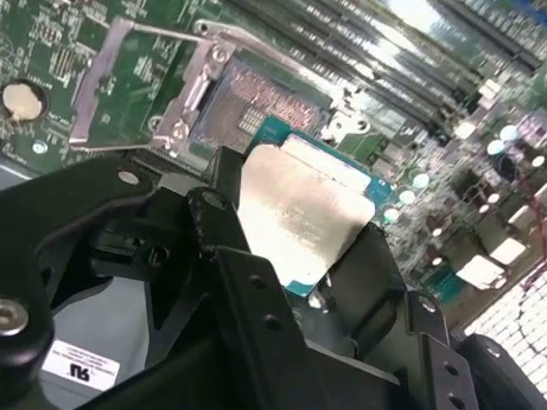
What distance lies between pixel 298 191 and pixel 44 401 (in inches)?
3.65

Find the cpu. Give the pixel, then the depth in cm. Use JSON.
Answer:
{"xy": [304, 217], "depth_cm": 14.4}

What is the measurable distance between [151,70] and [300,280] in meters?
0.145

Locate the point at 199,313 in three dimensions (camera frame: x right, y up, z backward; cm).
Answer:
(-1.4, -2.1, -8.8)

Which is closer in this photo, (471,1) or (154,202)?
(154,202)

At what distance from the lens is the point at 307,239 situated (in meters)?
0.148

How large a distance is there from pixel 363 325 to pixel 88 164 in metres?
0.082

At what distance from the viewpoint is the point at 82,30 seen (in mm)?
232

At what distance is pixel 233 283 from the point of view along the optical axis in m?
0.081

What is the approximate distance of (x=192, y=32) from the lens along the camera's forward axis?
0.758ft

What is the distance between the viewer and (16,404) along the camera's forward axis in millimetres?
59

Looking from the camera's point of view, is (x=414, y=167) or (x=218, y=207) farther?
(x=414, y=167)

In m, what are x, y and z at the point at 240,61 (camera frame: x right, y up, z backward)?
(-0.016, 0.071, -0.235)

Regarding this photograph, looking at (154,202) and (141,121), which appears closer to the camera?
(154,202)

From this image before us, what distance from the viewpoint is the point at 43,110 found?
0.822 ft

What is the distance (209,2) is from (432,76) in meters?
0.114

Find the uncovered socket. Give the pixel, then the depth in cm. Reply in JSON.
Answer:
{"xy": [268, 95], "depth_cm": 24.4}

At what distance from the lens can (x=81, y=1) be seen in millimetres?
225

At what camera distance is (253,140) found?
13.5cm
